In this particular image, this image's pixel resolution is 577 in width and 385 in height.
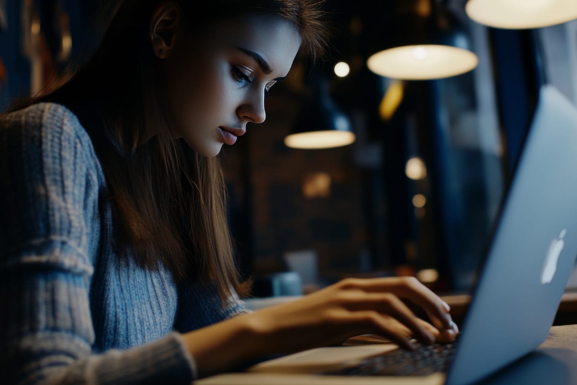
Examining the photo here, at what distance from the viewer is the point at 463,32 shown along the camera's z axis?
2.22 metres

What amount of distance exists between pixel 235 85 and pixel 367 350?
57 centimetres

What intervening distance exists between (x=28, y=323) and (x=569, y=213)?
64 cm

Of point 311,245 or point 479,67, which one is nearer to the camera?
point 479,67

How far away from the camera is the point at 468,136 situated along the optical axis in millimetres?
4259

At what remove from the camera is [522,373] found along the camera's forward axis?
20.7 inches

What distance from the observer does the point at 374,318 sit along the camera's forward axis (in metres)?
0.53

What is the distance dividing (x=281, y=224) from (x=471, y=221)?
3.98 m

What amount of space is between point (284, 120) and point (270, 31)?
23.6 ft

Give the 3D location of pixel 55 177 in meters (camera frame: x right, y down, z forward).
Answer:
(-0.29, -0.02, 0.64)

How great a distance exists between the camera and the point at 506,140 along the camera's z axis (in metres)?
2.65

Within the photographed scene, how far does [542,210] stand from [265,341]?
318mm

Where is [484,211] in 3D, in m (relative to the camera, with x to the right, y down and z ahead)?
(1.60, 0.16, 4.11)

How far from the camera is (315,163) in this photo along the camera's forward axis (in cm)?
812

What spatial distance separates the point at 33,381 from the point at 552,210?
565mm

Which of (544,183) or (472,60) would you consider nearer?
(544,183)

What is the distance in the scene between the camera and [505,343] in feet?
1.70

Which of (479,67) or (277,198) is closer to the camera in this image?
(479,67)

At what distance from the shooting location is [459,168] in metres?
4.35

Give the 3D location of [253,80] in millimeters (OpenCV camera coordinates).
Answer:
(-72, -228, 1036)

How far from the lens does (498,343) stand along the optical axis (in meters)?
0.50

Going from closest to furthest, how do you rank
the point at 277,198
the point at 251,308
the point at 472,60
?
the point at 251,308 < the point at 472,60 < the point at 277,198

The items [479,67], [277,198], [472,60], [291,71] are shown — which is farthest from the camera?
[277,198]
